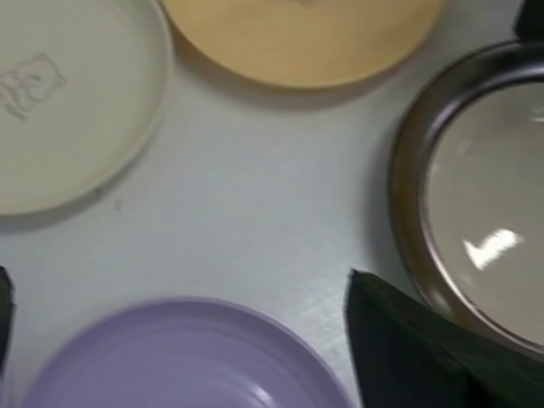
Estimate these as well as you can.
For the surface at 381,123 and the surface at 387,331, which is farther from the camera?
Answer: I think the surface at 381,123.
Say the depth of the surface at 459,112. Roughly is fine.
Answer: 0.41 metres from the camera.
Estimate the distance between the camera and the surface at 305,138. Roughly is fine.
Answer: Roughly 0.42 metres.
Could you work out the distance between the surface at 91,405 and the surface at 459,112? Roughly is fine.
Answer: Somewhere around 0.28 metres.
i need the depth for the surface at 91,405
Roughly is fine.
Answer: Estimated at 0.35 metres.
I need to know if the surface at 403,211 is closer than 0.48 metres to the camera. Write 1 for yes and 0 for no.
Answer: 1
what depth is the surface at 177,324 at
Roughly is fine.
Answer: It's roughly 0.36 metres from the lens.
